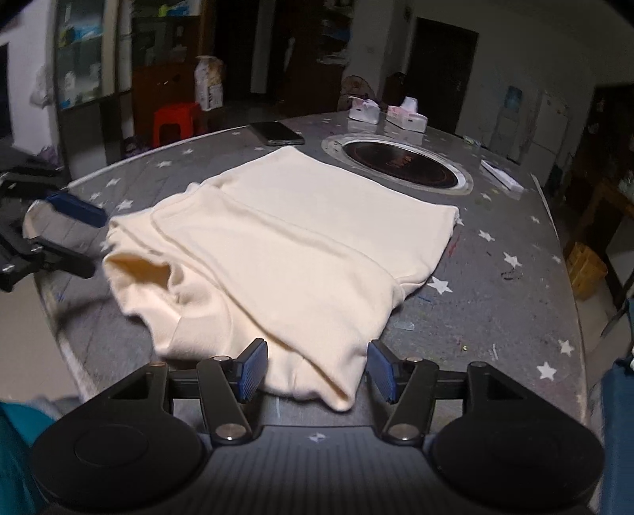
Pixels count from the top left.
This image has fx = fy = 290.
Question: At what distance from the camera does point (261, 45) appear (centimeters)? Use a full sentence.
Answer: Measured from the camera, point (261, 45) is 376 cm away.

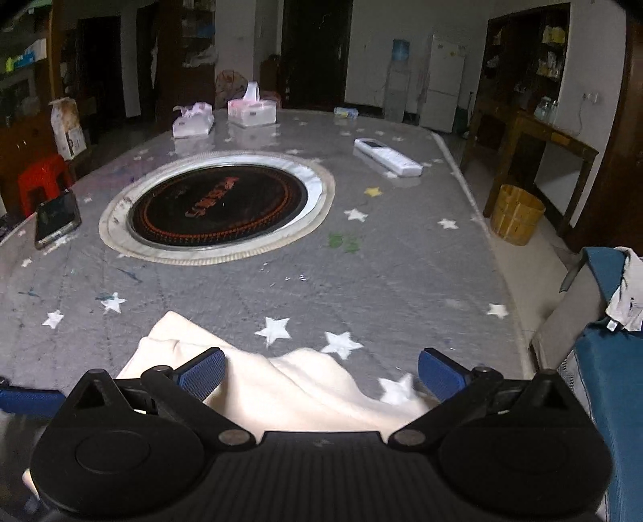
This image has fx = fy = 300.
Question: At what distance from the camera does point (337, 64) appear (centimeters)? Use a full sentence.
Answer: Measured from the camera, point (337, 64) is 368 cm away.

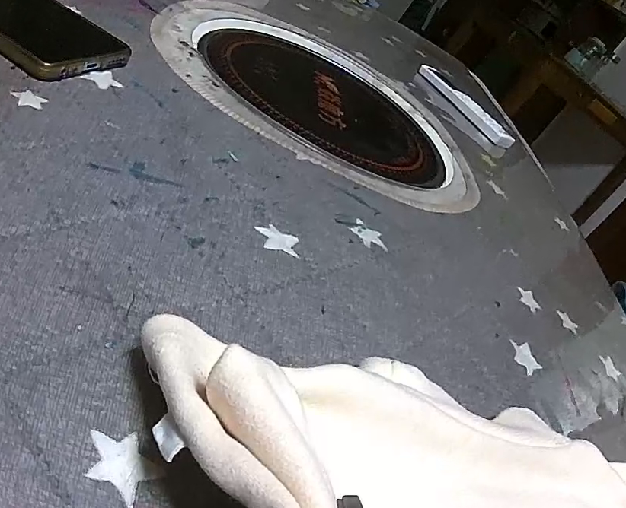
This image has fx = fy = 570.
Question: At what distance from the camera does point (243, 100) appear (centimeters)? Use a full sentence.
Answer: Measured from the camera, point (243, 100) is 38 cm away.

